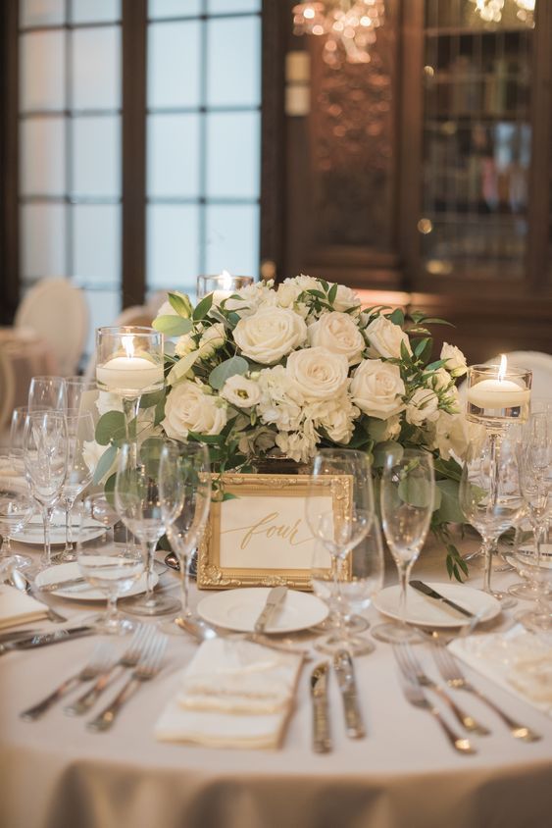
### please estimate depth for the wine glass at pixel 339,521
Options: 1016 cm | 571 cm | 180 cm | 321 cm
180 cm

### is the folded white napkin at pixel 231,696 thinner than 5.5 cm across
Options: No | Yes
No

### Would the wine glass at pixel 339,521 go between two walls 13 cm apart?
Options: No | Yes
Yes

